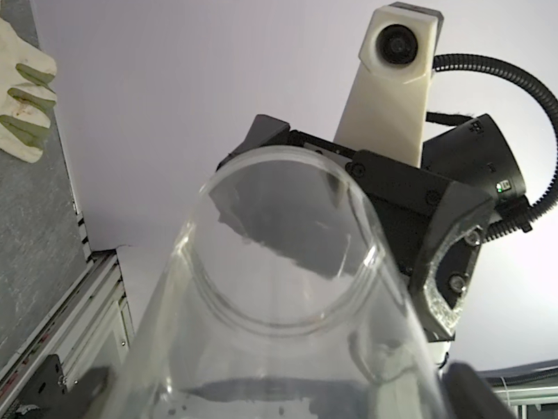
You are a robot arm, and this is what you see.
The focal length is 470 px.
Question: Looking from the camera, how much further away is pixel [51, 338] than pixel [360, 79]? Use centimetres. Format: JSON
Answer: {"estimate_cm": 39.7}

Question: Find the depth of pixel [58, 364]. Use centimetres. Format: JSON
Answer: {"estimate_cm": 62.9}

Question: Depth comparison between pixel [214, 138] and pixel [441, 213]: which is farther? Format: JSON
Answer: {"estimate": "pixel [214, 138]"}

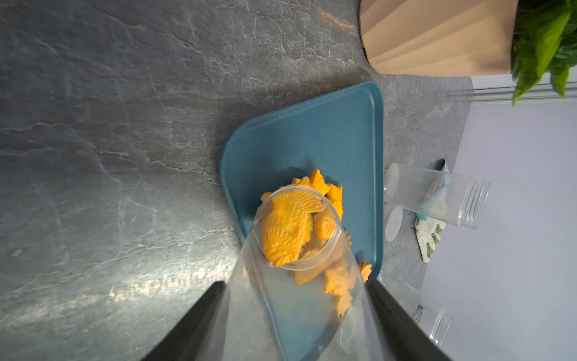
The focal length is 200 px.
Question: Looking from the camera, how much further away is pixel [376, 150] than pixel [126, 244]? Use centimetres. Format: JSON
Answer: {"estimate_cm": 15.9}

Question: Find the depth of pixel [510, 17]. Use centimetres. Format: JSON
Answer: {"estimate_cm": 13.0}

Question: Depth comparison between pixel [158, 316] and pixel [381, 294]: which is farther? Format: JSON
Answer: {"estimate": "pixel [158, 316]"}

